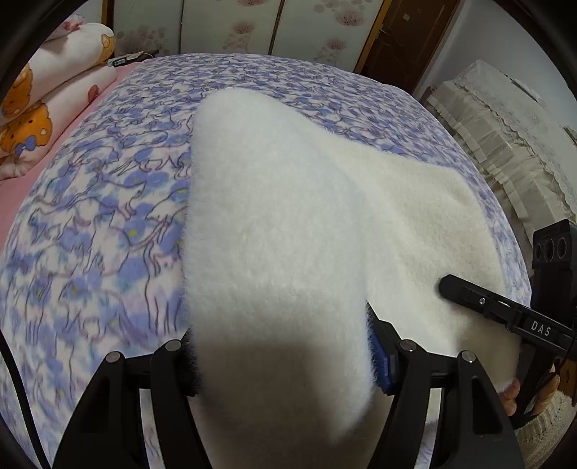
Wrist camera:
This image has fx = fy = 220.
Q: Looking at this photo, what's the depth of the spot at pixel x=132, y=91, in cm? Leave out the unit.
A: 45.0
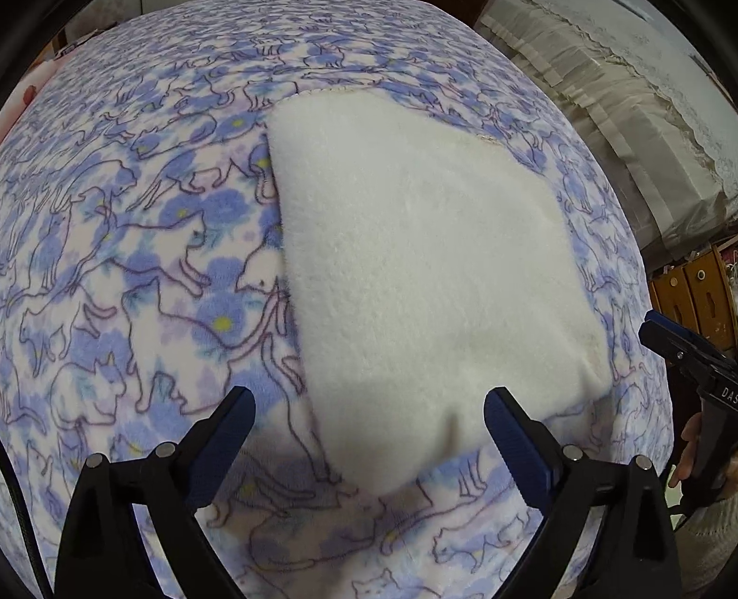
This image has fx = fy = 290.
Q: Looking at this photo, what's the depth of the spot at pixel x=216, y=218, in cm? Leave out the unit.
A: 21.6
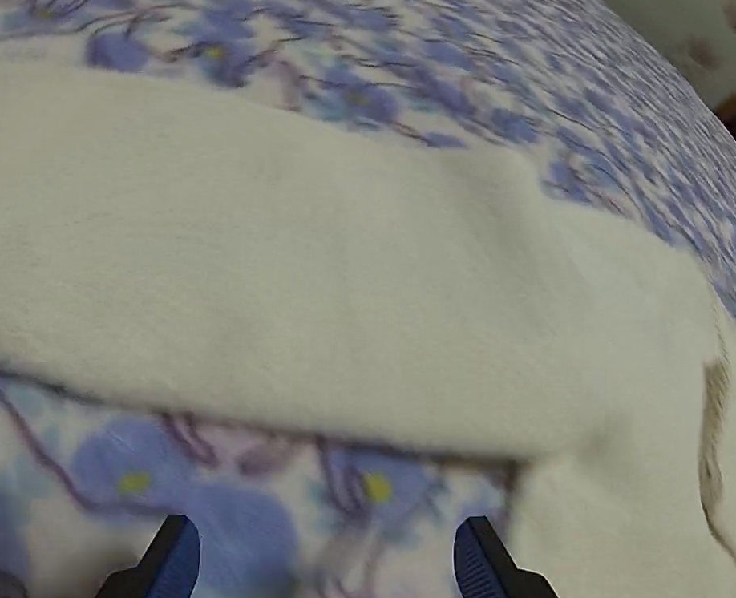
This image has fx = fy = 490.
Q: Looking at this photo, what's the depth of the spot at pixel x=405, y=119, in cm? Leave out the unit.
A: 31.9
